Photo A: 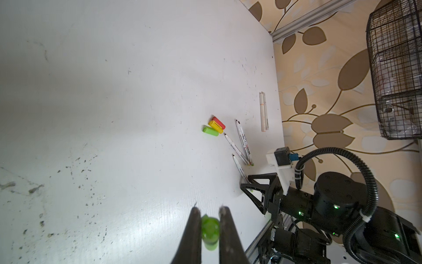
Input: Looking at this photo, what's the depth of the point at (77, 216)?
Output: 16.1 cm
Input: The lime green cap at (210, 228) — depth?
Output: 8.4 cm
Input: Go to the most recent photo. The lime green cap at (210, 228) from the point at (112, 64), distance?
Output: 22.3 cm
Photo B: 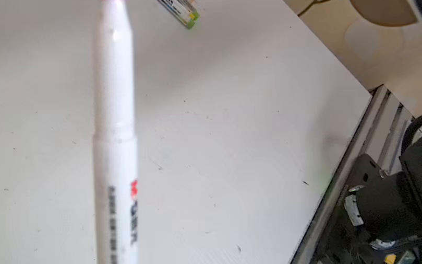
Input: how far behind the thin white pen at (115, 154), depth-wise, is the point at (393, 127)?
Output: 57.9 cm
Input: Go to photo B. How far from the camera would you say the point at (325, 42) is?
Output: 73.4 cm
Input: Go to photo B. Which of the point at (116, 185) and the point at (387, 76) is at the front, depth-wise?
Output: The point at (116, 185)
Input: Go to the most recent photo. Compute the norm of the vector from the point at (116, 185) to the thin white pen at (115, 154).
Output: 0.7 cm
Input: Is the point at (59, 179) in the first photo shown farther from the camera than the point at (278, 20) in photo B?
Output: No
